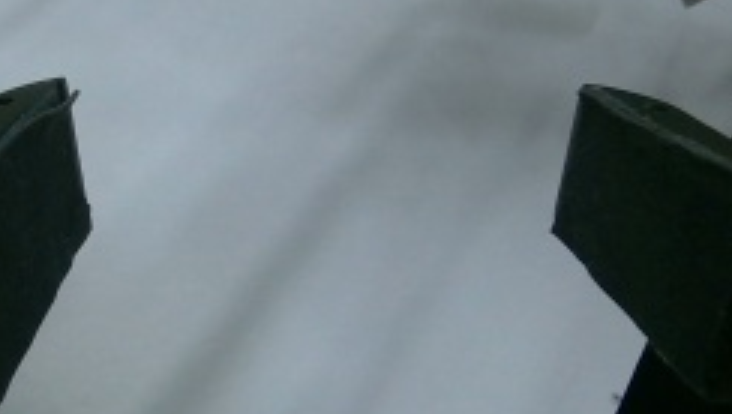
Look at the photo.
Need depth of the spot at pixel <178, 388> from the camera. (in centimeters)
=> Roughly 21.3 cm from the viewpoint.
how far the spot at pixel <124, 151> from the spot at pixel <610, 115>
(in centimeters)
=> Approximately 20.5 cm.
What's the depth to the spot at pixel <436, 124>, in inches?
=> Looks like 11.5 in.
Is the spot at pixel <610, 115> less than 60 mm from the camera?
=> no
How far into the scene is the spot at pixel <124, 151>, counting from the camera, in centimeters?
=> Roughly 25.3 cm.
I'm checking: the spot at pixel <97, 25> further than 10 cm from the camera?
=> yes
